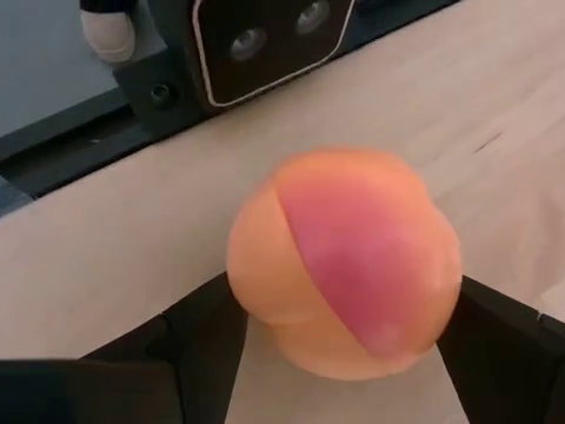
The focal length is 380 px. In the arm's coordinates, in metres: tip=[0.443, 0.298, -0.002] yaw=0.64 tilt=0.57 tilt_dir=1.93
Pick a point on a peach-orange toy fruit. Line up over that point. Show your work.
Peach-orange toy fruit: at (345, 265)
Going straight down, the gripper lands at: (344, 280)
Gap right in the picture: about -0.010 m
Gap up in the picture: about 0.002 m
Picture right, in the arm's axes = (cos(yaw), sin(yaw)) = (cos(0.64), sin(0.64)) = (0.802, 0.597)
Picture up, in the arm's axes = (-sin(yaw), cos(yaw)) = (-0.597, 0.802)
Move = gap right * picture right + gap up * picture up = -0.010 * (0.802, 0.597) + 0.002 * (-0.597, 0.802) = (-0.009, -0.004) m
New position = tip + move = (0.443, 0.298) + (-0.009, -0.004) = (0.434, 0.294) m
Length of the move = sqrt((-0.009)^2 + (-0.004)^2) = 0.010 m
Lined up to begin with (within 0.02 m)? 0.010 < 0.02, so yes
